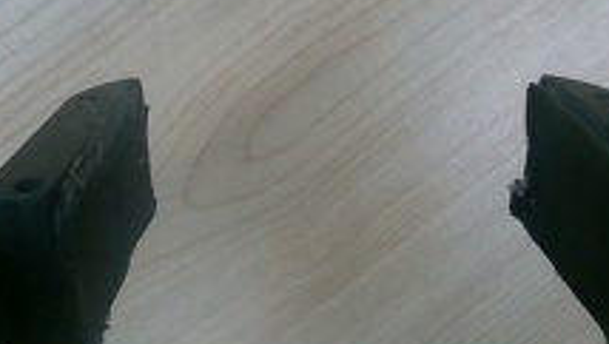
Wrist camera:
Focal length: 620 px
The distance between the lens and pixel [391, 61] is 17.1cm.
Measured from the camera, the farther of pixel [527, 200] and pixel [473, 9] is pixel [473, 9].
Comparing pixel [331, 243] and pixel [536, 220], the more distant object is pixel [331, 243].
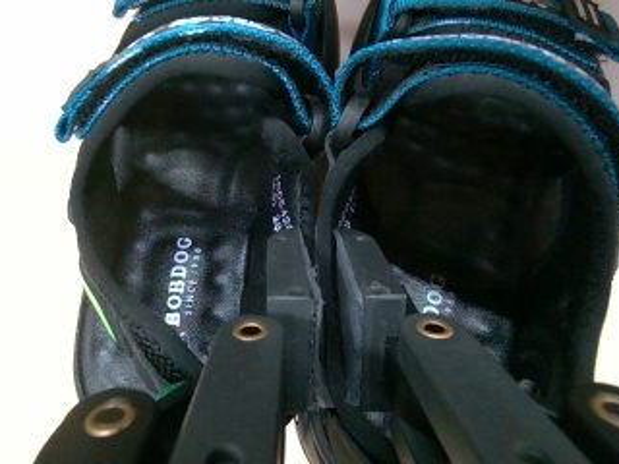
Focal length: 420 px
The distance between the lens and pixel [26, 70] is 24.1cm.
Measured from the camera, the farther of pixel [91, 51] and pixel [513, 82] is pixel [91, 51].
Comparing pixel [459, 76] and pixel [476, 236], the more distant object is pixel [476, 236].
